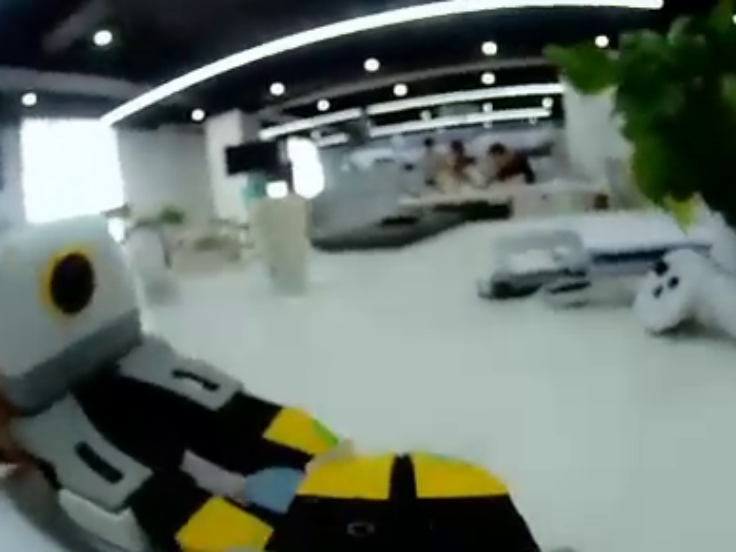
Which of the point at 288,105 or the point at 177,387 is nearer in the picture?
the point at 177,387

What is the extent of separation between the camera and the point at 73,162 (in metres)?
3.788

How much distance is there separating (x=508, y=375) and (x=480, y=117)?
18.661 feet

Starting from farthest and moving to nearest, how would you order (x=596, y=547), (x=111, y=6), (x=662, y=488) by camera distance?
(x=111, y=6), (x=662, y=488), (x=596, y=547)

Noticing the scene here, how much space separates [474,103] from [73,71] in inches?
219.87

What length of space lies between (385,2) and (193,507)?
431.6 cm

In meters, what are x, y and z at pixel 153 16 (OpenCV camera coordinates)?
(-2.350, -2.743, 3.217)

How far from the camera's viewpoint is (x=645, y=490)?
14.4 centimetres

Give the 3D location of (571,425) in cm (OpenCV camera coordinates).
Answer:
(12.3, 9.2, 21.4)

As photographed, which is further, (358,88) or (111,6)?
(358,88)

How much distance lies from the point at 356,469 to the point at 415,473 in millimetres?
15

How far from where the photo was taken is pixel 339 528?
69mm

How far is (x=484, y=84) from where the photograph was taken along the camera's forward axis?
16.944 ft

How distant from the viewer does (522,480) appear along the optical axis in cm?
16.8

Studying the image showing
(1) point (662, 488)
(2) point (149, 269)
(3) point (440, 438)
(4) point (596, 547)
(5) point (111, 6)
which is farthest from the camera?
(5) point (111, 6)

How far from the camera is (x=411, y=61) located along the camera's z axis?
503.2 centimetres

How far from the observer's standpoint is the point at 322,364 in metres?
0.303

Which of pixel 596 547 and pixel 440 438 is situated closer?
pixel 596 547

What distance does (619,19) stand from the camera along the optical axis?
2.834 meters

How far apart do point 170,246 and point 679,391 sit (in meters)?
0.668

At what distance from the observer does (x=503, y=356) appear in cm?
32.8

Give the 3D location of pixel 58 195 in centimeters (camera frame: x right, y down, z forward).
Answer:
(-363.5, -91.9, 363.1)

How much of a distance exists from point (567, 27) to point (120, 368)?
15.208 feet
